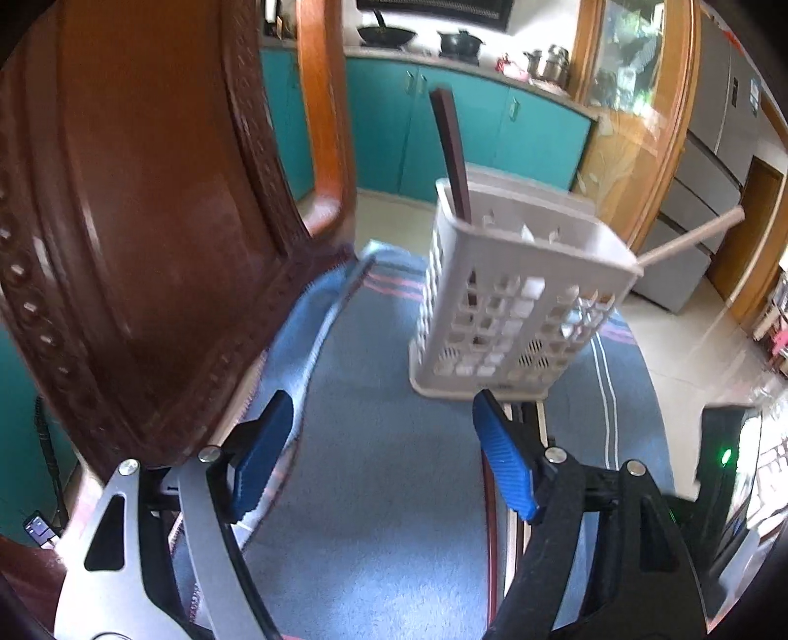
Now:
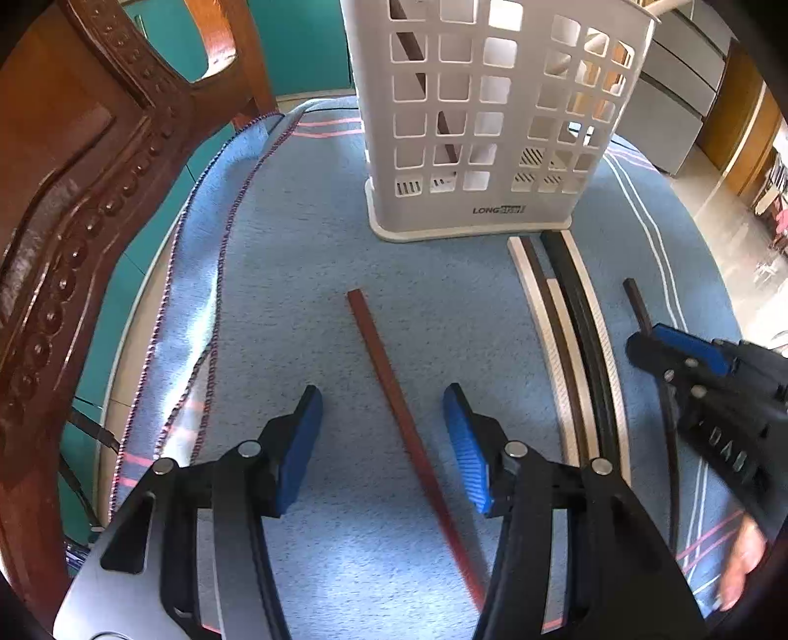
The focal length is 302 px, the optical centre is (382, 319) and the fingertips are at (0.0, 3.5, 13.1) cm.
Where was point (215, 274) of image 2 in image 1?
[301, 390]
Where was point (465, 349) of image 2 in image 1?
[454, 473]
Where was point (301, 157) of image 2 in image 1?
[369, 308]
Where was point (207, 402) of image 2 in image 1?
[287, 474]
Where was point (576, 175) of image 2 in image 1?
[561, 359]
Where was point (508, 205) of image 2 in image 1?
[503, 385]
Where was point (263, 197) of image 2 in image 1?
[340, 338]
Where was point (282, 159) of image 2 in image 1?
[356, 308]
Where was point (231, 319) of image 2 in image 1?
[311, 425]
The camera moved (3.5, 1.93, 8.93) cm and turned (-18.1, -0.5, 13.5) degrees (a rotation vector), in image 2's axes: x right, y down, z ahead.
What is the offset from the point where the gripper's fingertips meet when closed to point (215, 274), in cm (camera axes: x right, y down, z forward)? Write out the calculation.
In image 1: (301, 390)
Lens distortion: too large to triangulate
Depth ≈ 14.5 cm
Right of the camera ≈ -9.0 cm
Down from the camera ≈ -2.4 cm
From the fingertips = (right, down, depth) − fingertips = (-9.0, -2.4, 14.5) − (0.0, 3.5, 13.1) = (-9.0, -5.9, 1.4) cm
Between the fingers? no
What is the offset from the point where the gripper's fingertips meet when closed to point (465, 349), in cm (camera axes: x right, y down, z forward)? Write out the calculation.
In image 1: (454, 473)
Lens distortion: too large to triangulate
Depth ≈ 13.8 cm
Right of the camera = (x − centre x) × depth / focal length = (465 − 382) × 13.8 / 302 = 3.8 cm
Down from the camera = (y − centre y) × depth / focal length = (349 − 319) × 13.8 / 302 = 1.4 cm
From the fingertips = (right, down, depth) − fingertips = (3.8, 1.4, 13.8) − (0.0, 3.5, 13.1) = (3.8, -2.1, 0.7) cm
Between the fingers? no
